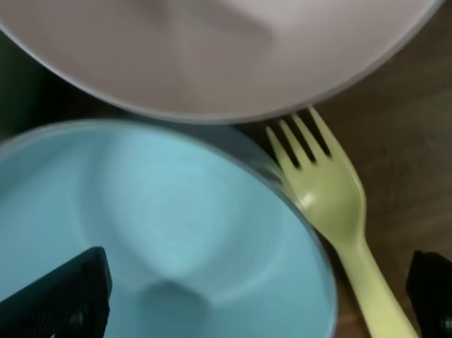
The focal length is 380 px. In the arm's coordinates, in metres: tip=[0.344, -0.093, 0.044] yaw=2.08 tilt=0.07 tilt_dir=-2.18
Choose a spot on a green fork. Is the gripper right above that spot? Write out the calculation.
Green fork: pixel (325, 186)
Spot straight below the gripper: (273, 167)
Offset right in the picture ≈ 0.020 m
Offset up in the picture ≈ -0.007 m
Picture right, in the arm's axes = (cos(yaw), sin(yaw)) = (cos(2.08), sin(2.08)) = (-0.487, 0.873)
Picture up, in the arm's axes = (-sin(yaw), cos(yaw)) = (-0.873, -0.487)
Move = offset right * picture right + offset up * picture up = 0.020 * (-0.487, 0.873) + (-0.007) * (-0.873, -0.487) = (-0.004, 0.021) m
New position = tip + move = (0.344, -0.093) + (-0.004, 0.021) = (0.340, -0.072) m
Length of the move = sqrt((-0.004)^2 + 0.021^2) = 0.021 m
Lined up (within 0.02 m)? 0.021 >= 0.02, so no
